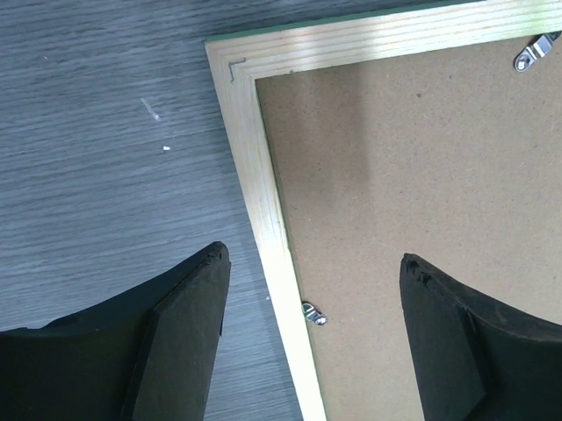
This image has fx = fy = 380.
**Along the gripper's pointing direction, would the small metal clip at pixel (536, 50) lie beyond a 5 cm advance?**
yes

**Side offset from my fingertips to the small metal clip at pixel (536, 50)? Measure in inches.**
right 3.7 in

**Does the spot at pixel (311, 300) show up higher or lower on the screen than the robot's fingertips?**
lower

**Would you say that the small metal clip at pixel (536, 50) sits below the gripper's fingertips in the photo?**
no

